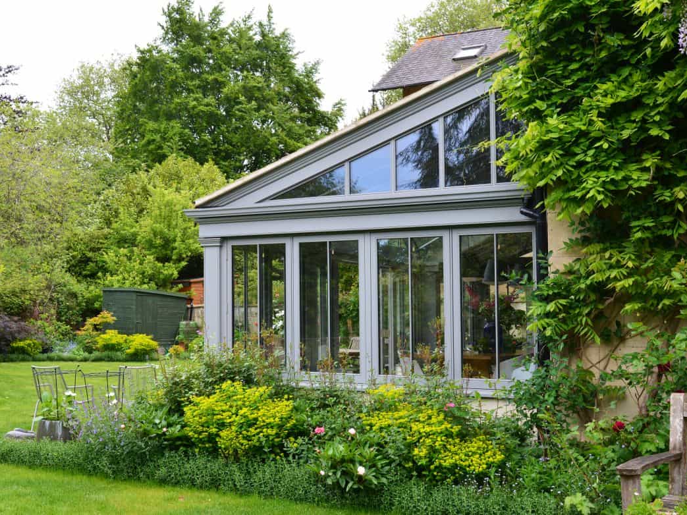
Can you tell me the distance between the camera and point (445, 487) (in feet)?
17.7

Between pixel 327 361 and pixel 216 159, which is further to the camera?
pixel 216 159

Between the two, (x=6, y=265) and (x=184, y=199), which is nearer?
(x=6, y=265)

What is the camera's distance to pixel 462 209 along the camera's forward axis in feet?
24.0

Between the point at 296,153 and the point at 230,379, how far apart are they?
9.13ft

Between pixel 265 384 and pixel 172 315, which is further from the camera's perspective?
pixel 172 315

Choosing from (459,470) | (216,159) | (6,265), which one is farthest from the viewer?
(216,159)

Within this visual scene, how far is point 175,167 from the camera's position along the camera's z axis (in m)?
25.5

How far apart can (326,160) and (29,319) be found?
14654mm

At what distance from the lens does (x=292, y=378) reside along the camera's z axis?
24.7 ft

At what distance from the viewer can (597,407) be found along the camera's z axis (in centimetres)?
612

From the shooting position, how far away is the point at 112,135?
32267 mm

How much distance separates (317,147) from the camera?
318 inches

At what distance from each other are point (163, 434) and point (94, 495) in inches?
34.1

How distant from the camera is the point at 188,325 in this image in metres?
20.5

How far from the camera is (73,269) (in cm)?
2351

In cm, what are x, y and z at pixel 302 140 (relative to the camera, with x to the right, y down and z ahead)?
(-175, -495, 2923)

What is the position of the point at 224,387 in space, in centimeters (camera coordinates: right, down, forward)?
(-116, 128, 678)

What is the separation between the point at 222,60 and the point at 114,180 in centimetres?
689

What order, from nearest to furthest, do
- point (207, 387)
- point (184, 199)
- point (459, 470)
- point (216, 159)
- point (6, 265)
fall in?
point (459, 470), point (207, 387), point (6, 265), point (184, 199), point (216, 159)

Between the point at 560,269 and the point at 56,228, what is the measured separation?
59.1ft

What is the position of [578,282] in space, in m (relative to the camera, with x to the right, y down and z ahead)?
(2.08, 0.22, 6.06)

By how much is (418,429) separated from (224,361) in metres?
2.55
